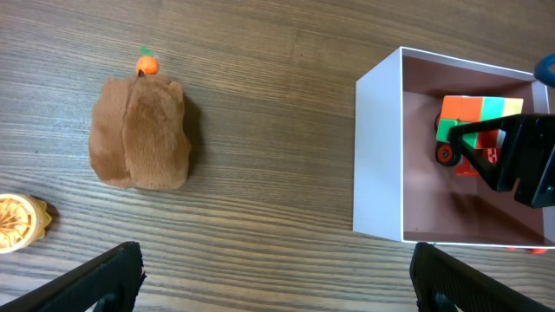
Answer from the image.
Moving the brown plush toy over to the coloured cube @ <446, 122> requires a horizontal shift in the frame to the right.
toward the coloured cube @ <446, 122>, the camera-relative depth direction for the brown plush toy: farther
